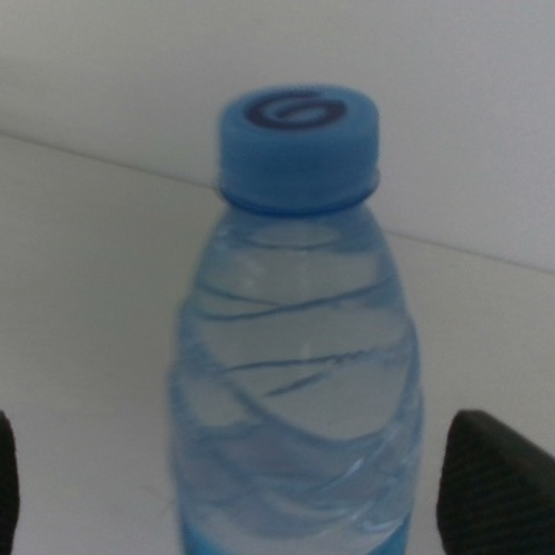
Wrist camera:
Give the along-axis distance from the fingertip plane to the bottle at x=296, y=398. The approach depth from the fingertips to the bottle at x=296, y=398 is about 0.161 m.
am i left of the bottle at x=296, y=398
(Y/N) Y
